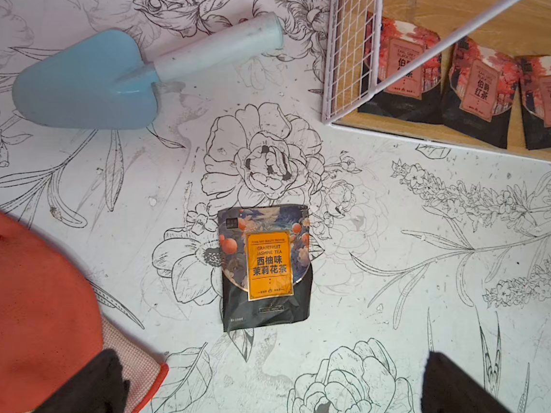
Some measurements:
Question: In top-left-origin pixel coordinates, would checking whether the y of the orange rubber glove @ <11, 305> is below the y of the whole blue trowel @ <85, 88> numerically return true?
Answer: no

Question: Which way should the whole blue trowel @ <85, 88> slide to get farther from the centre of the photo, right or left?
Answer: left

Question: Is the gripper's right side, from the camera's view, the side facing the orange rubber glove @ <11, 305>?
Answer: no

